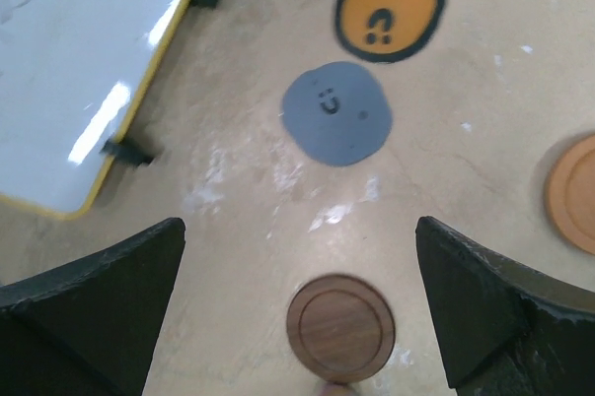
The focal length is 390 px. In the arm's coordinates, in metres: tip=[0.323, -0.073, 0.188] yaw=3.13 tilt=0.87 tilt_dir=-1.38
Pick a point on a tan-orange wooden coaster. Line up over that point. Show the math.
Tan-orange wooden coaster: pixel (588, 188)
Where the gripper would land: (357, 197)
Gap right in the picture ~ 0.165 m
Gap up in the picture ~ 0.010 m
Picture right, in the arm's axes = (cos(yaw), sin(yaw)) = (cos(3.13), sin(3.13)) = (-1.000, 0.012)
Picture up, in the arm's axes = (-sin(yaw), cos(yaw)) = (-0.012, -1.000)
Move = gap right * picture right + gap up * picture up = 0.165 * (-1.000, 0.012) + 0.010 * (-0.012, -1.000) = (-0.165, -0.008) m
New position = tip + move = (0.323, -0.073) + (-0.165, -0.008) = (0.158, -0.081) m
Length of the move = sqrt((-0.165)**2 + (-0.008)**2) = 0.165 m
Lined up before the move (within 0.02 m)? 0.165 >= 0.02, so no
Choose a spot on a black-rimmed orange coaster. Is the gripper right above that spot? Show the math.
Black-rimmed orange coaster: pixel (391, 2)
Where the gripper would land: (357, 197)
Gap right in the picture ~ 0.027 m
Gap up in the picture ~ 0.155 m
Picture right, in the arm's axes = (cos(yaw), sin(yaw)) = (cos(3.13), sin(3.13)) = (-1.000, 0.012)
Picture up, in the arm's axes = (-sin(yaw), cos(yaw)) = (-0.012, -1.000)
Move = gap right * picture right + gap up * picture up = 0.027 * (-1.000, 0.012) + 0.155 * (-0.012, -1.000) = (-0.029, -0.155) m
New position = tip + move = (0.323, -0.073) + (-0.029, -0.155) = (0.294, -0.228) m
Length of the move = sqrt((-0.029)**2 + (-0.155)**2) = 0.158 m
Lined up (within 0.02 m)? 0.158 >= 0.02, so no
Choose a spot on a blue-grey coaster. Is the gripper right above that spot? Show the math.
Blue-grey coaster: pixel (336, 110)
Where the gripper would land: (357, 197)
Gap right in the picture ~ -0.017 m
Gap up in the picture ~ 0.070 m
Picture right, in the arm's axes = (cos(yaw), sin(yaw)) = (cos(3.13), sin(3.13)) = (-1.000, 0.012)
Picture up, in the arm's axes = (-sin(yaw), cos(yaw)) = (-0.012, -1.000)
Move = gap right * picture right + gap up * picture up = -0.017 * (-1.000, 0.012) + 0.070 * (-0.012, -1.000) = (0.016, -0.070) m
New position = tip + move = (0.323, -0.073) + (0.016, -0.070) = (0.339, -0.143) m
Length of the move = sqrt(0.016**2 + (-0.070)**2) = 0.072 m
Lined up (within 0.02 m)? 0.072 >= 0.02, so no
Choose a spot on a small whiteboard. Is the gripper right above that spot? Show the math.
Small whiteboard: pixel (93, 4)
Where the gripper would land: (357, 197)
Gap right in the picture ~ -0.194 m
Gap up in the picture ~ 0.148 m
Picture right, in the arm's axes = (cos(yaw), sin(yaw)) = (cos(3.13), sin(3.13)) = (-1.000, 0.012)
Picture up, in the arm's axes = (-sin(yaw), cos(yaw)) = (-0.012, -1.000)
Move = gap right * picture right + gap up * picture up = -0.194 * (-1.000, 0.012) + 0.148 * (-0.012, -1.000) = (0.192, -0.150) m
New position = tip + move = (0.323, -0.073) + (0.192, -0.150) = (0.515, -0.223) m
Length of the move = sqrt(0.192**2 + (-0.150)**2) = 0.244 m
Lined up (within 0.02 m)? 0.244 >= 0.02, so no
